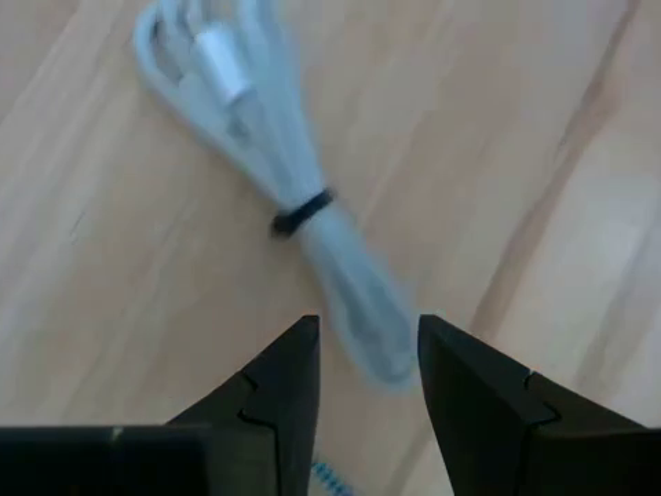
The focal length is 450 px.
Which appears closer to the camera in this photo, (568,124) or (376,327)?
(376,327)

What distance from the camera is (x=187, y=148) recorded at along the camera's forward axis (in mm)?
118

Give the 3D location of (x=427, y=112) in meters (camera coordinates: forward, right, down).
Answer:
(0.137, 0.030, -0.041)

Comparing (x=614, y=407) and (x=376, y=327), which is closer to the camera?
(x=376, y=327)

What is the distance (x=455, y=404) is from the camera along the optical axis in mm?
82

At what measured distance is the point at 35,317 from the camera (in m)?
0.109

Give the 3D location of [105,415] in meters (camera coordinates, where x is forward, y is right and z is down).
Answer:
(0.114, -0.058, 0.043)

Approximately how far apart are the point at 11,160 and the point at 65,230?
0.067ft

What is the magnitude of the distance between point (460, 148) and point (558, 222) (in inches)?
1.75

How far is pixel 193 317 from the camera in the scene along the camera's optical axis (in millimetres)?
119

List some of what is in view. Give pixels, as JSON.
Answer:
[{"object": "white cable", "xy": [274, 166]}]

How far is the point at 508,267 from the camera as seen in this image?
5.76 inches

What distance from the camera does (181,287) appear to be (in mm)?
118

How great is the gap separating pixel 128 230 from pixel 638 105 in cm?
17.5

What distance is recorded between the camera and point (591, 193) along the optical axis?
0.509 ft

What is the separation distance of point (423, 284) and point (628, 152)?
93 mm

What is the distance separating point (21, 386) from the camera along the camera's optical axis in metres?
0.108

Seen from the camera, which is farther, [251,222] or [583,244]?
[583,244]
